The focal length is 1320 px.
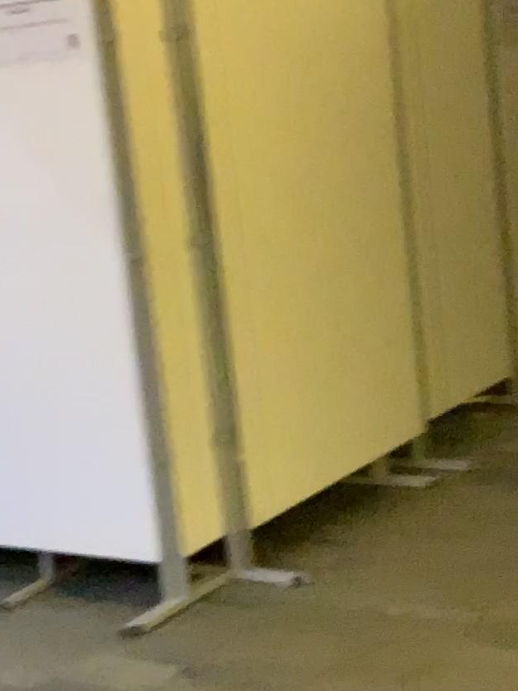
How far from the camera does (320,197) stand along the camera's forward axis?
14.8ft

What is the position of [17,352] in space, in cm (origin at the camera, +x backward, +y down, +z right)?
(-390, 2, -71)

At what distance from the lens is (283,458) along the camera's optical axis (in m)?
4.32

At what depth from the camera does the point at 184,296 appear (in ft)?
12.9

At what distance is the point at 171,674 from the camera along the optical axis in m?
3.37

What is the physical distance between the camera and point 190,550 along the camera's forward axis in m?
3.98

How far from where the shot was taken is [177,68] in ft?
12.7

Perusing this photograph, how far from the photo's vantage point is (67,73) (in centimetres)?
360

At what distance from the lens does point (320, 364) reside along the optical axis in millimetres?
4516

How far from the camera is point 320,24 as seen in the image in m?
4.48

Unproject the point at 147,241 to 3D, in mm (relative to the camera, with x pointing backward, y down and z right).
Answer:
(-3820, -303, -324)

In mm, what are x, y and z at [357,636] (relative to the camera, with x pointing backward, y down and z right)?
(-3475, 762, 258)
